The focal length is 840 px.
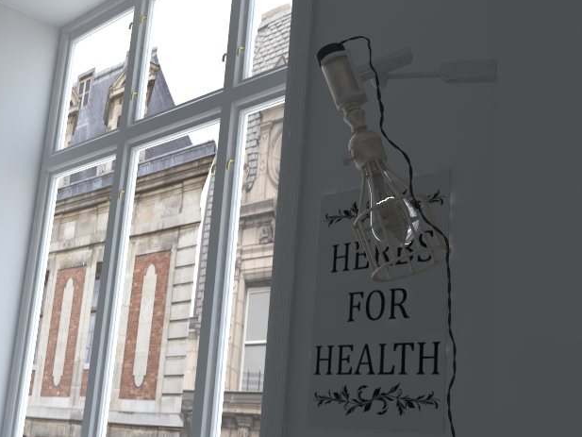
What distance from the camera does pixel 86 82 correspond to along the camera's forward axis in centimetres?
333

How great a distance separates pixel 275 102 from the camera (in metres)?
2.45

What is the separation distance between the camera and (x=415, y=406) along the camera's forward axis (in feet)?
4.73

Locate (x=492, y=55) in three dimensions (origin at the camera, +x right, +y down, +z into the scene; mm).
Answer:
(356, -288, 1507)

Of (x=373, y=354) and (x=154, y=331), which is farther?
(x=154, y=331)

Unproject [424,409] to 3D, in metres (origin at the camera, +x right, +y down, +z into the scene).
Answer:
(0.23, 0.32, 1.43)

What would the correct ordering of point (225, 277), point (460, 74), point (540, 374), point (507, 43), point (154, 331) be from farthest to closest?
point (154, 331)
point (225, 277)
point (460, 74)
point (507, 43)
point (540, 374)

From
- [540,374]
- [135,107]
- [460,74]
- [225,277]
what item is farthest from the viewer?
[135,107]

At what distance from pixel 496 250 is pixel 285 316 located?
2.27ft

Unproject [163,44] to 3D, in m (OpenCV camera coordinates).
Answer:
(-0.45, -0.62, 2.98)

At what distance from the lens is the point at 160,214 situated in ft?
8.99

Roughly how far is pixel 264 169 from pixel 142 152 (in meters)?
0.66

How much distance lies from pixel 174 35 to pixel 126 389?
1231mm

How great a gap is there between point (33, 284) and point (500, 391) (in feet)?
8.23

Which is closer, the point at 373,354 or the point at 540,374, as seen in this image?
the point at 540,374

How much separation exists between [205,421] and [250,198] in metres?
0.65

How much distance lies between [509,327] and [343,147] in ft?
2.41

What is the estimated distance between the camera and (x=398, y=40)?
1.68 m

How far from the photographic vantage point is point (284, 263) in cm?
175

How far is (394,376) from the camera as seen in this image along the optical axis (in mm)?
1485

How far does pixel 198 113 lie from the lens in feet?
8.72

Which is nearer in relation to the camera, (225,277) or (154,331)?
(225,277)

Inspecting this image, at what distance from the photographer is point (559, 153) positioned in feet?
3.62
